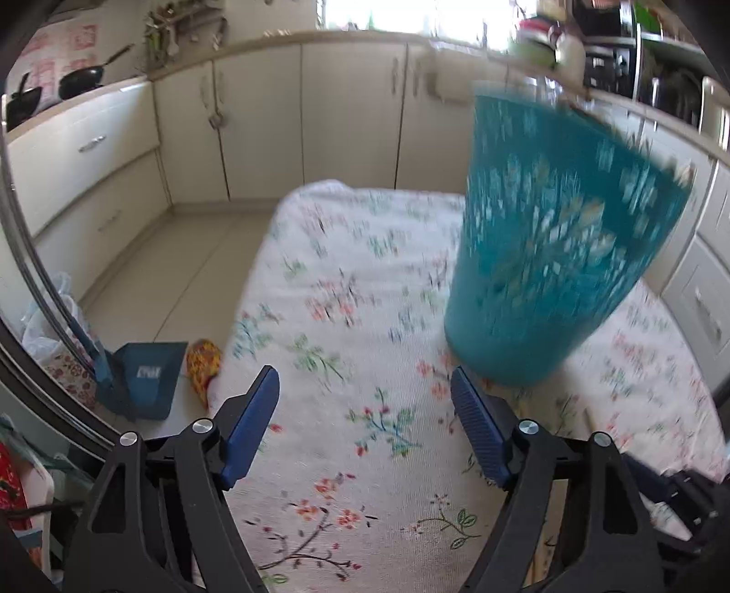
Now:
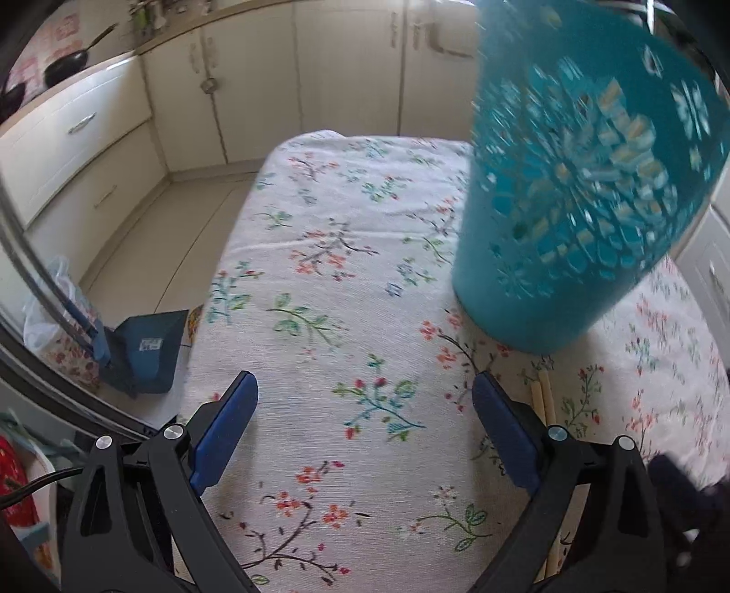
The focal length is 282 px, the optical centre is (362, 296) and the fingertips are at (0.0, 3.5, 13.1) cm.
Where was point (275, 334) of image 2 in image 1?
[295, 369]
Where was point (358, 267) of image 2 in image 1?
[365, 314]
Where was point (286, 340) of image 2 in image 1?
[305, 374]
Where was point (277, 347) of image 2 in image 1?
[297, 380]
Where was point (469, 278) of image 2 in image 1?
[458, 322]
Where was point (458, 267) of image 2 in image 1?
[449, 314]
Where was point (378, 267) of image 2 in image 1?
[382, 314]
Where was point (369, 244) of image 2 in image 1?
[373, 294]
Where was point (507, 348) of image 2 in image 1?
[490, 382]
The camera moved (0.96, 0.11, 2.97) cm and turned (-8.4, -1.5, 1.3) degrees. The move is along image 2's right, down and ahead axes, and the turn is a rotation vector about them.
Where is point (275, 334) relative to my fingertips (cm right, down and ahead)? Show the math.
Match in image 1: (295, 369)
Lens distortion: small
With the camera's turn undone = (295, 369) rotated by (8.4, 1.5, -1.3) degrees = (306, 327)
Disparity in x = 306 − 275 = 31 px
Pixels from centre = 306 − 362 = -56 px
Depth = (focal length × move right − pixels from centre × move ahead) ÷ disparity = (282 × 0.96 − (-56) × 2.97) ÷ 31 = (270.72 − (-166.32)) ÷ 31 = 437.04 ÷ 31 = 14.1 cm
Right of the camera ≈ -4.5 cm
Down from the camera ≈ 2.0 cm
Offset = (right, down, depth) − fingertips = (-4.5, 2.0, 14.1) − (0.0, 3.5, 13.1) = (-4.5, -1.5, 1.0) cm
Between the fingers? maybe
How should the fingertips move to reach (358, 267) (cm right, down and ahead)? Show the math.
Match in image 1: (365, 314)
Lens distortion: small
With the camera's turn undone = (365, 314) rotated by (8.4, 1.5, -1.3) degrees = (372, 272)
Disparity in x = 372 − 358 = 14 px
Pixels from centre = 372 − 362 = 10 px
Depth = (focal length × move right − pixels from centre × move ahead) ÷ disparity = (282 × 0.96 − 10 × 2.97) ÷ 14 = (270.72 − 29.7) ÷ 14 = 241.02 ÷ 14 = 17.2 cm
Right of the camera = (x − centre x) × depth ÷ focal length = (358 − 362) × 17.2 ÷ 282 = -0.2 cm
Down from the camera = (y − centre y) × depth ÷ focal length = (267 − 296) × 17.2 ÷ 282 = -1.8 cm
Offset = (right, down, depth) − fingertips = (-0.2, -1.8, 17.2) − (0.0, 3.5, 13.1) = (-0.2, -5.3, 4.1) cm
Between the fingers? no
